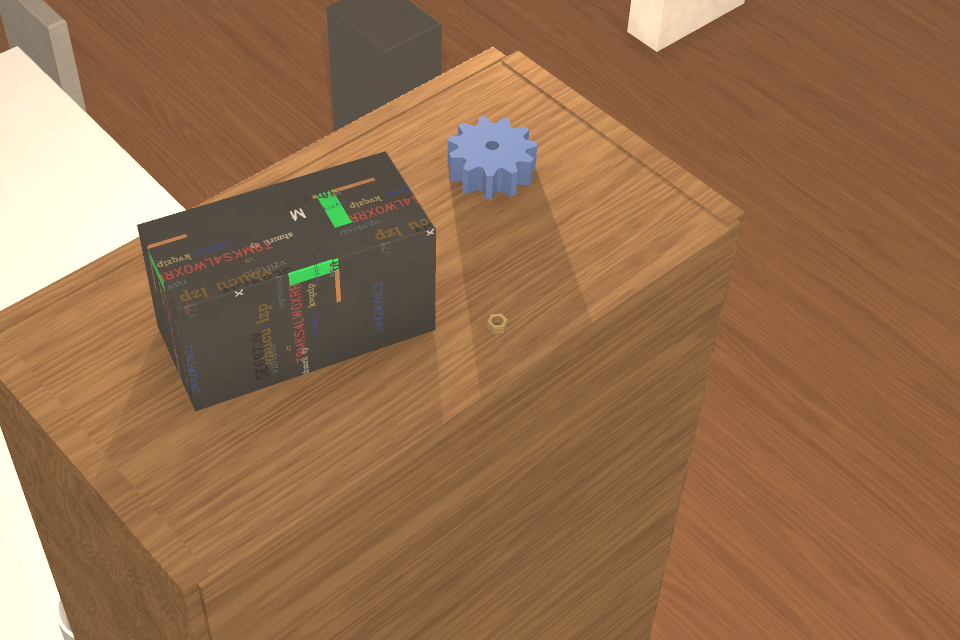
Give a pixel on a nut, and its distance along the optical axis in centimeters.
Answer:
[497, 319], 79.7 centimeters

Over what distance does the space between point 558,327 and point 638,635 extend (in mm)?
471

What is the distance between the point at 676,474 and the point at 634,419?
0.411 ft

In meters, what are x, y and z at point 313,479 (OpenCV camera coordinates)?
(-0.082, 0.078, 0.727)

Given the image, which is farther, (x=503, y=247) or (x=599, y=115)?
(x=599, y=115)

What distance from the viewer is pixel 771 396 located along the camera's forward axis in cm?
270.0

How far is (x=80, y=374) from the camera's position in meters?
0.767

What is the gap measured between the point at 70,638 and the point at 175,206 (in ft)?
2.019

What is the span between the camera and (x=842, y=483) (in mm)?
2575

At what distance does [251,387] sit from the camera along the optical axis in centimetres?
75.8

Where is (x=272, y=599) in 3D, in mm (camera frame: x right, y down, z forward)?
(-103, 139, 738)

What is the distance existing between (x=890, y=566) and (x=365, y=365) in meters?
1.884

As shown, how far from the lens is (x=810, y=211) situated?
9.927ft

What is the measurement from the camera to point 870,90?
10.790ft

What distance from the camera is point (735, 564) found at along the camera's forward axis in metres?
2.459

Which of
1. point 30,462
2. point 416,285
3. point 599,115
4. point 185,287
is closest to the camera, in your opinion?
point 185,287

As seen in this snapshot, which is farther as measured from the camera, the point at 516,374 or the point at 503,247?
the point at 503,247

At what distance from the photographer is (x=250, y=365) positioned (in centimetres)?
74.6
